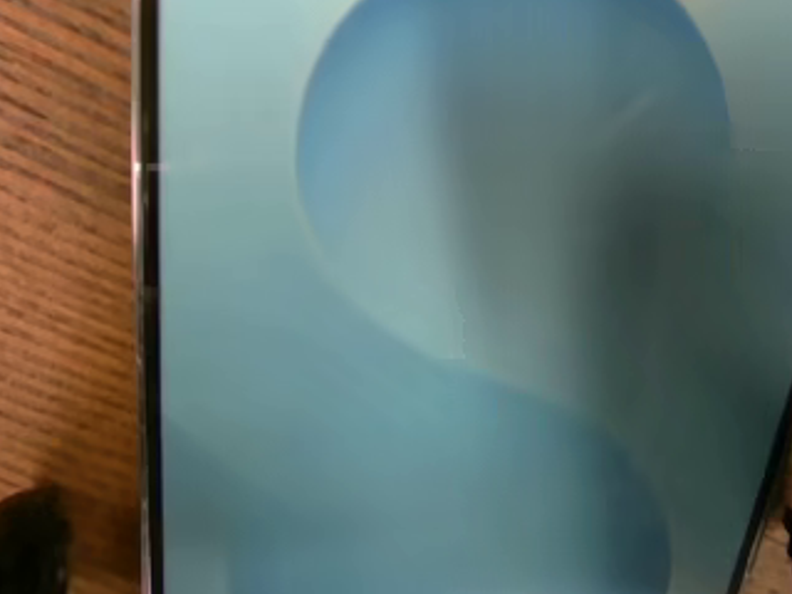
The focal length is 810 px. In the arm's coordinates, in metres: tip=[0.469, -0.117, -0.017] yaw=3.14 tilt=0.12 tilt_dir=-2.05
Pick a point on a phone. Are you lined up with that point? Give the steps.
Phone: pixel (528, 23)
Where the gripper would land: (441, 526)
Gap right in the picture ≈ 0.008 m
Gap up in the picture ≈ 0.059 m
Picture right, in the arm's axes = (cos(yaw), sin(yaw)) = (cos(3.14), sin(3.14)) = (-1.000, 0.002)
Picture up, in the arm's axes = (-sin(yaw), cos(yaw)) = (-0.002, -1.000)
Move = gap right × picture right + gap up × picture up = 0.008 × (-1.000, 0.002) + 0.059 × (-0.002, -1.000) = (-0.008, -0.059) m
Goal = tip + move = (0.469, -0.117) + (-0.008, -0.059) = (0.461, -0.176) m
Distance to move = √((-0.008)² + (-0.059)²) = 0.060 m
Lined up (within 0.02 m)? 0.060 ≥ 0.02, so no
